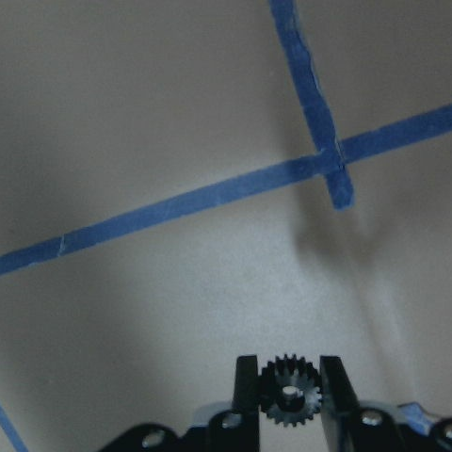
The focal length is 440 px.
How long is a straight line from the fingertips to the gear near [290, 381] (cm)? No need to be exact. ~2 centimeters
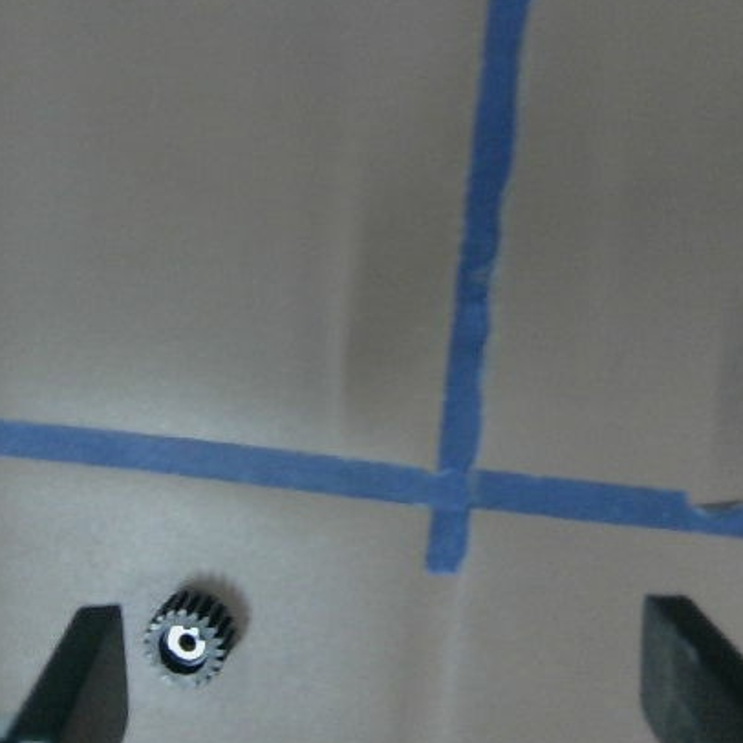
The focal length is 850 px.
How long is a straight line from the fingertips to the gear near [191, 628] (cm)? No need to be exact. ~8 centimeters
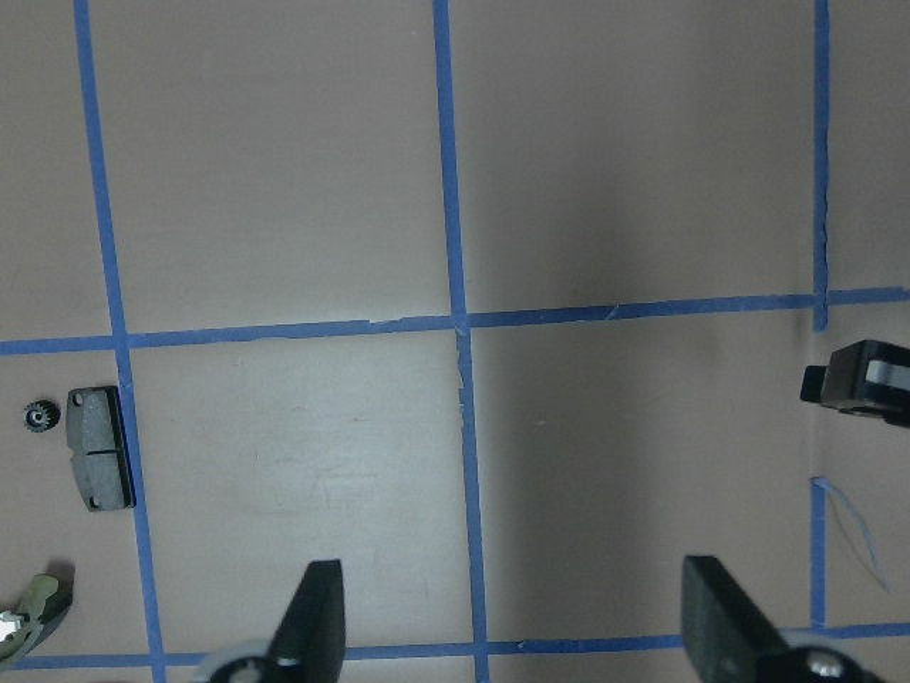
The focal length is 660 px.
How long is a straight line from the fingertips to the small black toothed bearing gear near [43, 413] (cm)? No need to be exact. ~43 centimeters
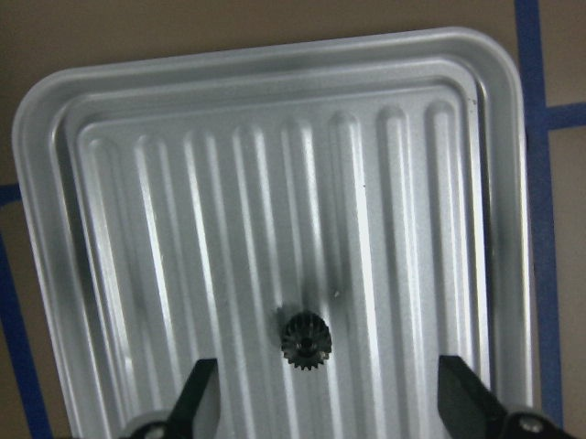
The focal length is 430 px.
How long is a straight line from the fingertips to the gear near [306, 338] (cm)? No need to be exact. ~2 centimeters
